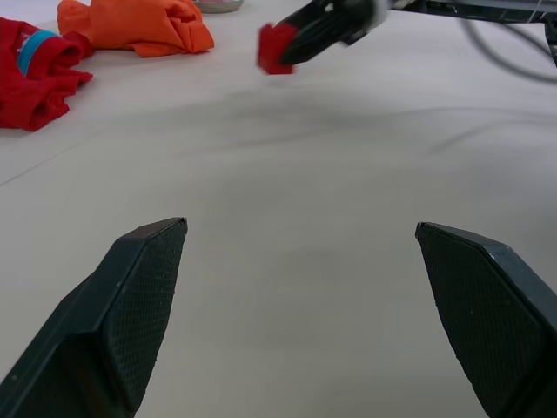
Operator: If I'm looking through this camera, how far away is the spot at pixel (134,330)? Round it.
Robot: The camera is 0.07 m from the spot at pixel (134,330).
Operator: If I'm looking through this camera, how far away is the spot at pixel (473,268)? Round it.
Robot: The camera is 0.07 m from the spot at pixel (473,268).
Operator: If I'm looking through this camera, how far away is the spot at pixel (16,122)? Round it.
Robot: The camera is 0.33 m from the spot at pixel (16,122).
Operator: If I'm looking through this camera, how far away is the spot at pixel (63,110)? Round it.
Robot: The camera is 0.35 m from the spot at pixel (63,110).
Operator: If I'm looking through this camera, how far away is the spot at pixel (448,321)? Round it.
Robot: The camera is 0.08 m from the spot at pixel (448,321).
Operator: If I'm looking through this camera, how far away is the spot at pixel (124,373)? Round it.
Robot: The camera is 0.06 m from the spot at pixel (124,373).
